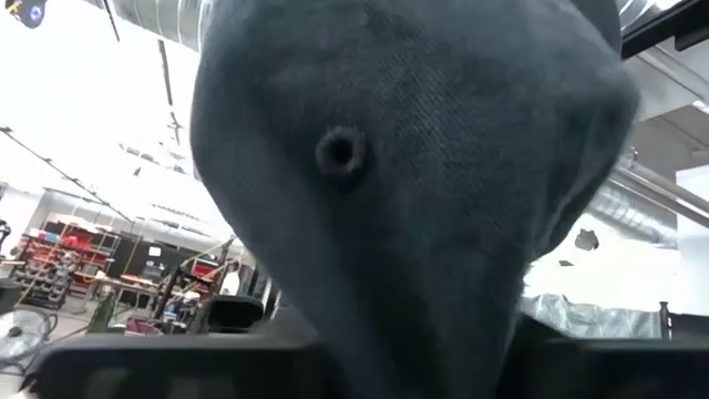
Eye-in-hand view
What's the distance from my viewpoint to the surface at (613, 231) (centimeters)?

332.6 centimeters from the camera.

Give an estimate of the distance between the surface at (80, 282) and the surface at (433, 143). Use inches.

That's roughly 218.9 inches.

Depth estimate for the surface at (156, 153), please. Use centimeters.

468.6 centimeters from the camera.

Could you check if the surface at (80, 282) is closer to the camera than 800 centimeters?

yes

